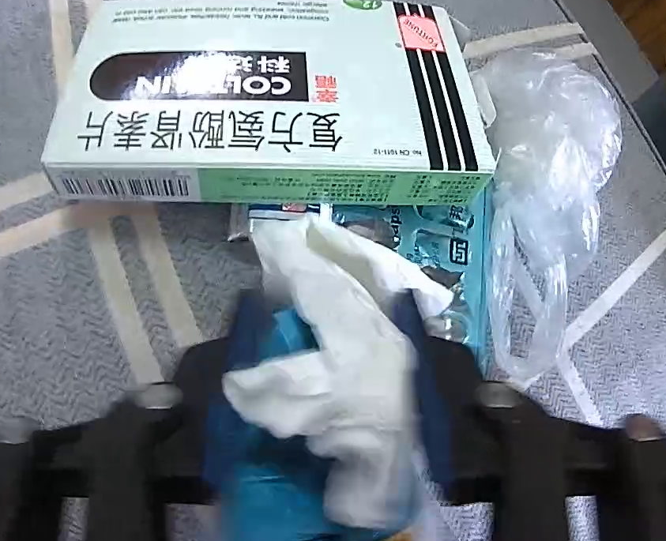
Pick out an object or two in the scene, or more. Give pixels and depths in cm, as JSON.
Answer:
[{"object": "medicine box", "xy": [272, 99], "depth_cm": 12.7}, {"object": "bunched blue wrapper", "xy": [272, 510], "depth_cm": 9.7}, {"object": "blister sheet", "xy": [438, 242], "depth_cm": 15.7}, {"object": "crumpled white tissue", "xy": [336, 344], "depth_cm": 9.7}]

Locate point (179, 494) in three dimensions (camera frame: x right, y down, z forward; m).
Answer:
(-0.024, 0.037, 0.070)

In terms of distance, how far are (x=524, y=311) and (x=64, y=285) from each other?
0.155m

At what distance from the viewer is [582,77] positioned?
0.154 metres

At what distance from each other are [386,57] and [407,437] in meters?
0.110

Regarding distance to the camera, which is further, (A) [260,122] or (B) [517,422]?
(A) [260,122]

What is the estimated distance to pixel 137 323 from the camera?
5.17 inches

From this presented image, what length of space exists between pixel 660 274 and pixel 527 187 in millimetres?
114

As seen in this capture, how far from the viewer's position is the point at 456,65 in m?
0.144

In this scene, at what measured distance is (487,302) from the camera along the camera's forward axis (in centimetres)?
15.8

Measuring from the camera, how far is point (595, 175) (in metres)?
0.152

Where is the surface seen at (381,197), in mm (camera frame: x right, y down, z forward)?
(14, -21, 139)

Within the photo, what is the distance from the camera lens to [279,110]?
126 mm

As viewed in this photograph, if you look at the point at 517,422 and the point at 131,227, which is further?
the point at 131,227

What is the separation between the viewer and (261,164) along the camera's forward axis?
121 millimetres

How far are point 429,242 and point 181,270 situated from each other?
7.8 cm

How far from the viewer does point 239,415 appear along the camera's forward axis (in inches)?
3.50
